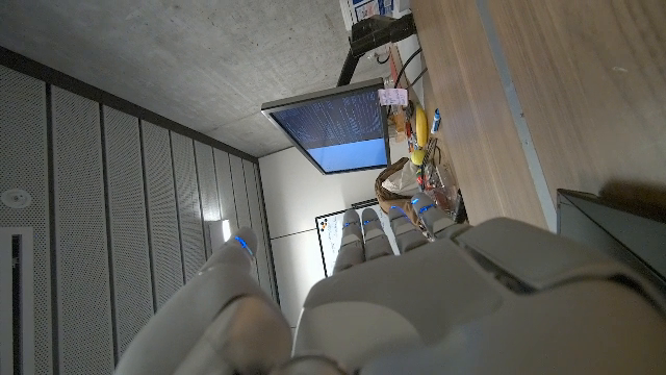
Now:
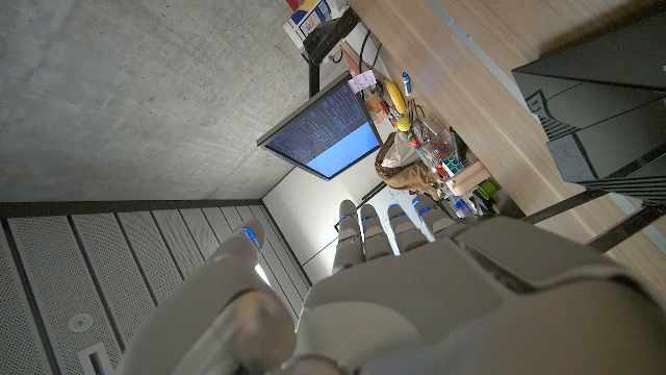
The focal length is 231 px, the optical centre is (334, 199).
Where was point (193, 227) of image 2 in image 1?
[177, 156]
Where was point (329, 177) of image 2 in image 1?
[326, 172]
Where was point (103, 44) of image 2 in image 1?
out of view
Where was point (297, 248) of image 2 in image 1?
[273, 219]
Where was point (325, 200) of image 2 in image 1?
[317, 190]
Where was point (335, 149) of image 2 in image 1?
[342, 149]
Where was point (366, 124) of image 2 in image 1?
[381, 140]
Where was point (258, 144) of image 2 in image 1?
[264, 108]
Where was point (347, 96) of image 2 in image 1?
[372, 104]
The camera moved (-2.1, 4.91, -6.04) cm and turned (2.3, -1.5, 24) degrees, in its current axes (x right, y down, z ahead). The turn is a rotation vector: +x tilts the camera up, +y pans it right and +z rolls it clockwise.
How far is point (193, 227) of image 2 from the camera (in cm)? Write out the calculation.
Same point in image 1: (177, 156)
Lens distortion: small
Corrected for the turn = (177, 156) rotated by (-2.3, 1.5, -24) degrees = (184, 231)
Parallax in x = 184 - 193 = -9 px, too small to triangulate
Depth ≈ 173.4 cm
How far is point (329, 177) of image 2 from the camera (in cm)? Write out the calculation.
Same point in image 1: (326, 172)
Lens distortion: small
Corrected for the turn = (326, 172) rotated by (-2.3, 1.5, -24) degrees = (324, 185)
Parallax in y = 185 - 177 = 8 px, too small to triangulate
Depth ≈ 133.2 cm
